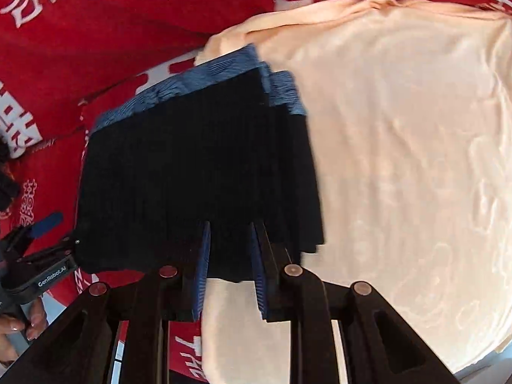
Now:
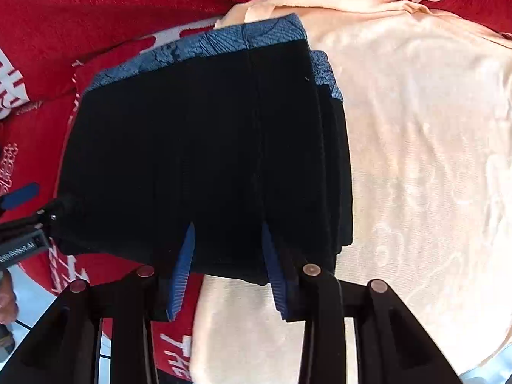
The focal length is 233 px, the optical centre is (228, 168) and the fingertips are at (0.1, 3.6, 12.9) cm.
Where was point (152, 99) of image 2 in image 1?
[141, 139]
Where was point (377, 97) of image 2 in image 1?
[345, 102]
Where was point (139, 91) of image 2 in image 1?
[134, 130]
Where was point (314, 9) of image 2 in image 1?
[281, 28]
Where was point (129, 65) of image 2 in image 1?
[125, 107]
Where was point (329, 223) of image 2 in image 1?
[286, 233]
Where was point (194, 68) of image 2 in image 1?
[173, 106]
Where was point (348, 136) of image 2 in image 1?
[314, 145]
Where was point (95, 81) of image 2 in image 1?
[99, 122]
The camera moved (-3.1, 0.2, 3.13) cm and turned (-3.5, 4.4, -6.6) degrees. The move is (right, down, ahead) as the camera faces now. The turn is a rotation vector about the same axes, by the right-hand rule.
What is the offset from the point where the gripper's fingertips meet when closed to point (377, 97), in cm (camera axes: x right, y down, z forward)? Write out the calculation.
Same point in image 1: (345, 102)
Lens distortion: too large to triangulate
Depth ≈ 17.9 cm
Right of the camera ≈ 14.0 cm
Down from the camera ≈ -6.7 cm
From the fingertips = (right, down, depth) − fingertips = (14.0, -6.7, 17.9) − (0.1, 3.6, 12.9) = (13.9, -10.3, 5.0) cm
Would the fingertips close on that exact spot? no
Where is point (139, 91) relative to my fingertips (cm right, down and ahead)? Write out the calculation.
Same point in image 1: (134, 130)
Lens distortion: large, but it has little effect on this depth
With the camera's turn undone = (134, 130) rotated by (3.5, -4.4, 6.6) degrees = (117, 101)
Disparity in x = 117 − 139 = -22 px
Pixels from centre = 117 − 228 = -111 px
Depth = (focal length × move right − pixels from centre × move ahead) / disparity = (233 × (-3.1) − (-111) × 3.13) / (-22) = (-722.3 − (-347.43)) / (-22) = -374.87 / (-22) = 17.0 cm
Right of the camera ≈ -7.1 cm
Down from the camera ≈ -6.2 cm
From the fingertips = (right, down, depth) − fingertips = (-7.1, -6.2, 17.0) − (0.1, 3.6, 12.9) = (-7.2, -9.8, 4.1) cm
Would the fingertips close on that exact spot? no
